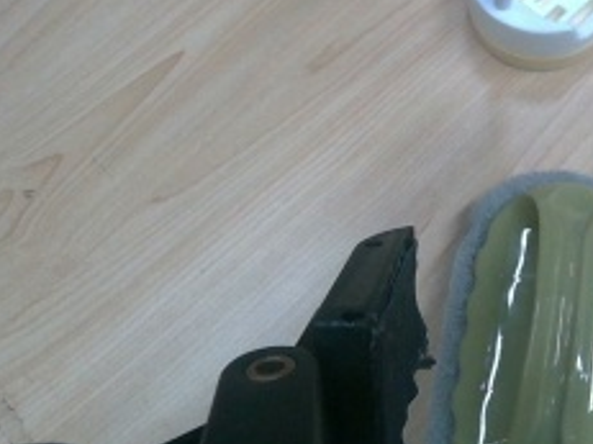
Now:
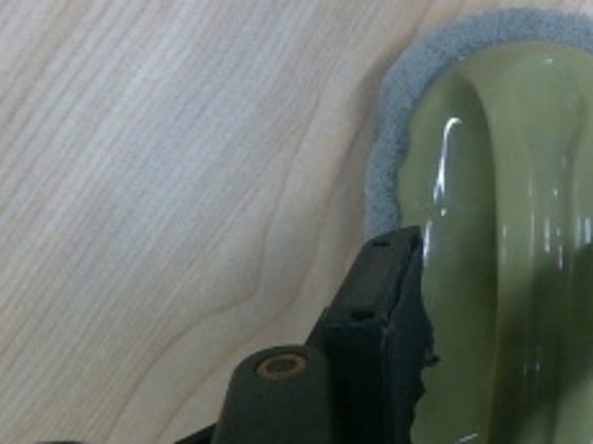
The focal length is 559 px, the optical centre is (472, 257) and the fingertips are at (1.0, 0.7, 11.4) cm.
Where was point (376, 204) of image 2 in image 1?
[459, 273]
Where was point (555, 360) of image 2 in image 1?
[565, 371]
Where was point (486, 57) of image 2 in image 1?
[541, 188]
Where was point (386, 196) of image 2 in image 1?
[467, 269]
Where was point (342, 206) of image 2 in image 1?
[434, 288]
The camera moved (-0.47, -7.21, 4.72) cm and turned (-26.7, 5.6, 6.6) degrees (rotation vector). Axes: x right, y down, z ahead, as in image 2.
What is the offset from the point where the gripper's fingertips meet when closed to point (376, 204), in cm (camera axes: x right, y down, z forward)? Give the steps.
Same point in image 1: (459, 273)
Lens distortion: small
With the camera's turn undone = (459, 273) rotated by (26.7, -5.6, -6.6) degrees = (385, 0)
Parallax in y = 0 - 204 = -204 px
Pixels from centre = 0 - 257 = -257 px
Depth = (focal length · move down - pixels from centre · move ahead) / parallax = (559 · (-7.21) - (-257) · 4.72) / (-204) = (-4030.39 - (-1213.04)) / (-204) = -2817.35 / (-204) = 13.8 cm
Right of the camera = (x - centre x) · depth / focal length = (376 - 472) · 13.8 / 559 = -2.4 cm
Down from the camera = (y - centre y) · depth / focal length = (204 - 257) · 13.8 / 559 = -1.3 cm
From the fingertips = (right, down, depth) - fingertips = (-2.4, -1.3, 13.8) - (1.0, 0.7, 11.4) = (-3.4, -2.0, 2.4) cm
Between the fingers? no
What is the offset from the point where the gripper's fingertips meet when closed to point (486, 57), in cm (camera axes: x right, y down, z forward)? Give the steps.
Same point in image 1: (541, 188)
Lens distortion: small
With the camera's turn undone = (541, 188) rotated by (26.7, -5.6, -6.6) degrees = (466, -120)
Parallax in y = -120 - 57 = -177 px
Pixels from centre = -120 - 257 = -377 px
Depth = (focal length · move down - pixels from centre · move ahead) / parallax = (559 · (-7.21) - (-377) · 4.72) / (-177) = (-4030.39 - (-1779.44)) / (-177) = -2250.95 / (-177) = 12.7 cm
Right of the camera = (x - centre x) · depth / focal length = (486 - 472) · 12.7 / 559 = 0.3 cm
Down from the camera = (y - centre y) · depth / focal length = (57 - 257) · 12.7 / 559 = -4.5 cm
From the fingertips = (right, down, depth) - fingertips = (0.3, -4.5, 12.7) - (1.0, 0.7, 11.4) = (-0.7, -5.2, 1.3) cm
Between the fingers? no
